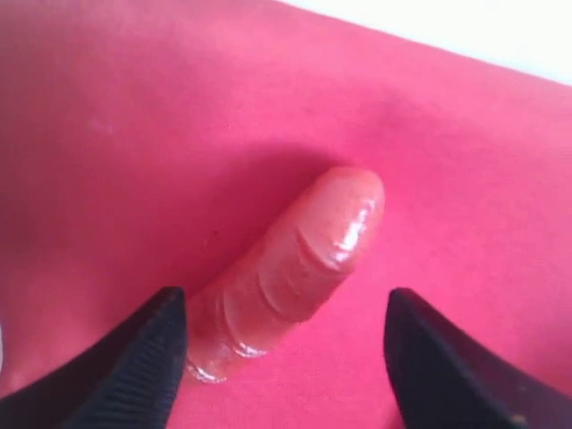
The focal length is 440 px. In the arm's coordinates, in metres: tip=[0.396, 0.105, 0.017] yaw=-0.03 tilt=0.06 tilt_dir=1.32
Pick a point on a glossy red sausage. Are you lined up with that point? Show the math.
Glossy red sausage: at (304, 259)
Spot straight below the gripper: (289, 314)
Offset right in the image ≈ 0.004 m
Offset up in the image ≈ 0.016 m
Image right, in the arm's axes = (cos(yaw), sin(yaw)) = (cos(-0.03), sin(-0.03)) = (1.000, -0.030)
Image up, in the arm's axes = (-sin(yaw), cos(yaw)) = (0.030, 1.000)
Move = offset right · image right + offset up · image up = 0.004 · (1.000, -0.030) + 0.016 · (0.030, 1.000) = (0.004, 0.016) m
Target = tip + move = (0.396, 0.105) + (0.004, 0.016) = (0.400, 0.121) m
Length of the move = √(0.004² + 0.016²) = 0.016 m
Lined up (within 0.02 m)? 0.016 < 0.02, so yes
